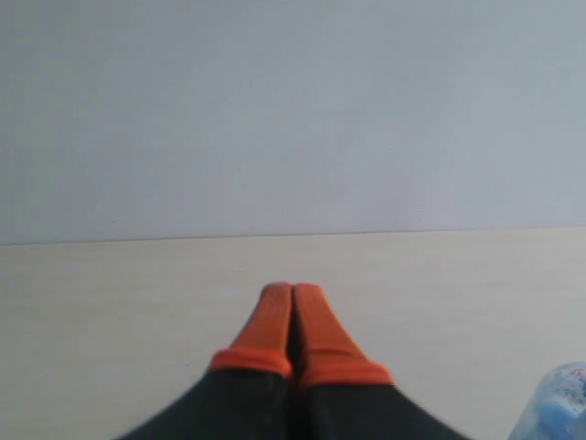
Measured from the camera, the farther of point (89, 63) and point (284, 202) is point (284, 202).
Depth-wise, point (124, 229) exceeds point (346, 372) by 58.3 cm.
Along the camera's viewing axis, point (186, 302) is 58.8 cm out.
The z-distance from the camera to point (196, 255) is 66.8 cm.
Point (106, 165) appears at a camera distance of 59.7 cm.
